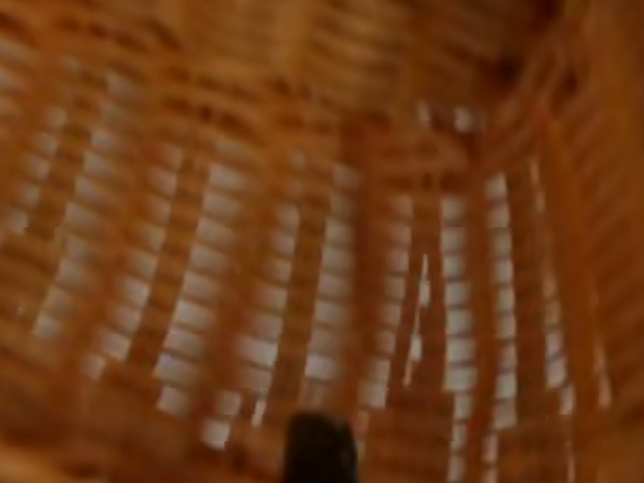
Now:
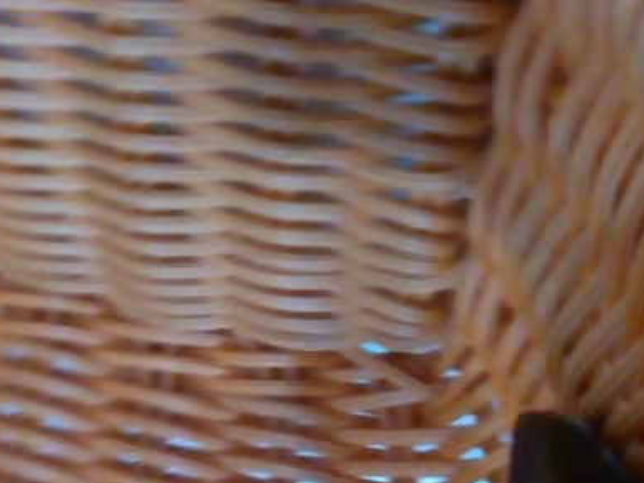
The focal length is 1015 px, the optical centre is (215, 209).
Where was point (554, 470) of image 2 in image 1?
on the gripper
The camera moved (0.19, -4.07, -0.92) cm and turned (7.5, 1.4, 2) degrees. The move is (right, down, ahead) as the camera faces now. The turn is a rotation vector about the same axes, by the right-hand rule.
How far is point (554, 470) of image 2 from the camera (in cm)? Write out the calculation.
Match in image 1: it moves with the camera, so can't triangulate
Estimated depth ≈ 10.7 cm
